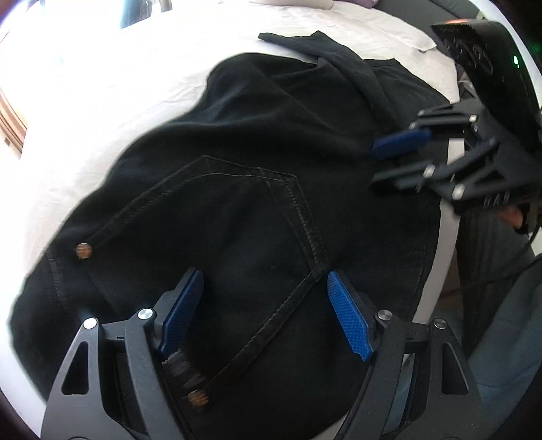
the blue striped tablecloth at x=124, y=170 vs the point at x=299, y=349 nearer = Not visible
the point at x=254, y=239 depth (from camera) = 12.5cm
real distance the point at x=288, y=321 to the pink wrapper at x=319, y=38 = Not in frame
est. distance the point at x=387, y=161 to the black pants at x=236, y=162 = 13.4cm
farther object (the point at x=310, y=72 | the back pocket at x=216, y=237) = The point at x=310, y=72
